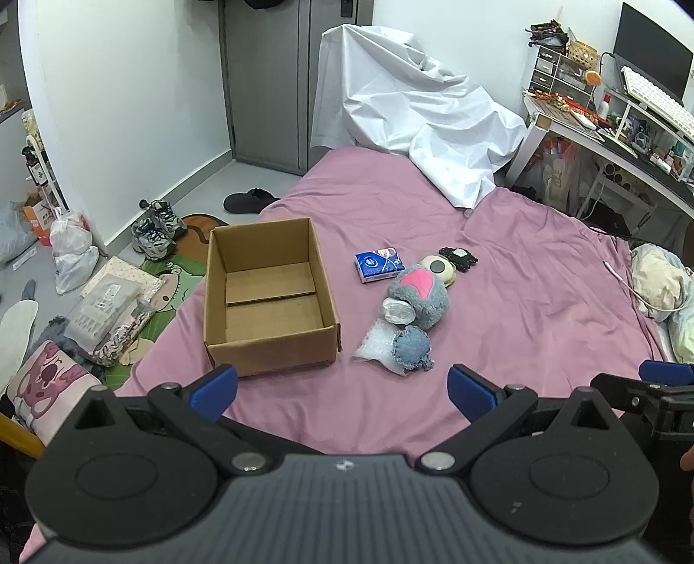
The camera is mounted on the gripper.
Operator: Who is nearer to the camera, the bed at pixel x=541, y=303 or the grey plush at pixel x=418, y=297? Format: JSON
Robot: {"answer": "grey plush"}
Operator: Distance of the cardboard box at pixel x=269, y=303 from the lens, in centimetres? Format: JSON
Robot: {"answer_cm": 47.3}
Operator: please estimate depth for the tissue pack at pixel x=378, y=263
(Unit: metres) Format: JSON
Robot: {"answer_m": 0.510}
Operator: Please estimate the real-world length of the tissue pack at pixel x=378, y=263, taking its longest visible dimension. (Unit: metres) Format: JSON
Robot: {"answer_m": 0.073}
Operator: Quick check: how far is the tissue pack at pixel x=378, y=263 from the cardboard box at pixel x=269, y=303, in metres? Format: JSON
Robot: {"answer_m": 0.181}
